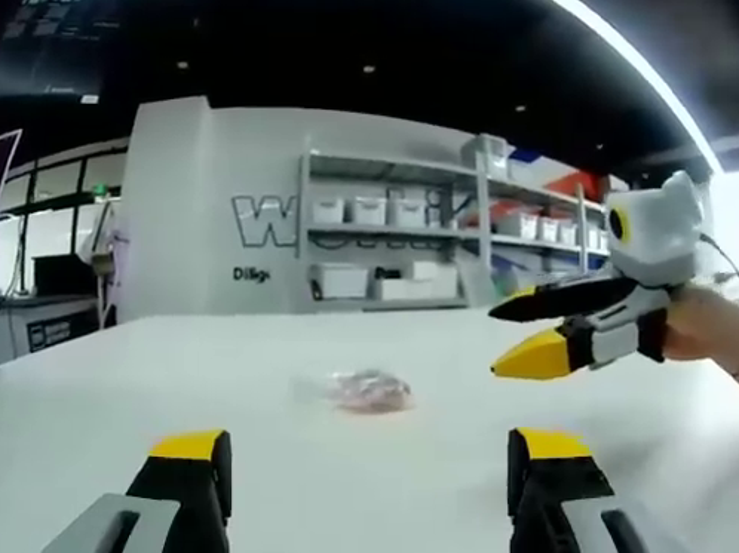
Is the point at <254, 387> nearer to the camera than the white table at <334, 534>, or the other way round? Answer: The white table at <334, 534>
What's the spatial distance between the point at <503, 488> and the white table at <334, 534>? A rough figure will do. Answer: 0.11 meters
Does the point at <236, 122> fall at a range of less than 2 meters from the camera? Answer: No
